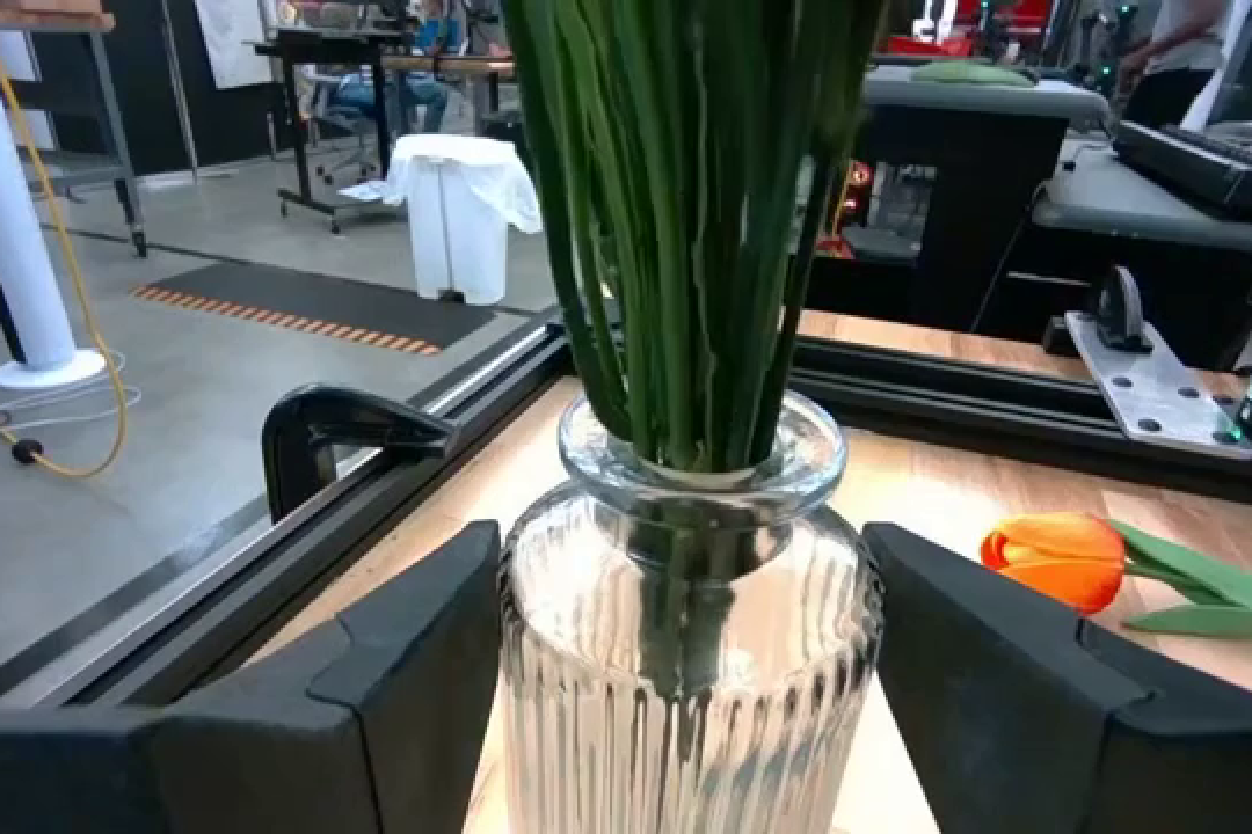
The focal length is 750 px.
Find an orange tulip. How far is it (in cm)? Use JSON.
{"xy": [1056, 547], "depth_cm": 25.0}
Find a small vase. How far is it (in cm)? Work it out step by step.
Position in the image: (694, 591)
Edges: (503, 623), (881, 611)
Size in the image = sqrt((881 - 503)**2 + (623 - 611)**2) = 378 px
Actual size ~ 4.7 cm
Depth = focal length * actual size / size in the image = 750 * 4.7 / 378 = 9.3 cm
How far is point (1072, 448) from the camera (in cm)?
35.2
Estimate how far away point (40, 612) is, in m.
1.420
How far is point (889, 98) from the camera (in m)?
0.631
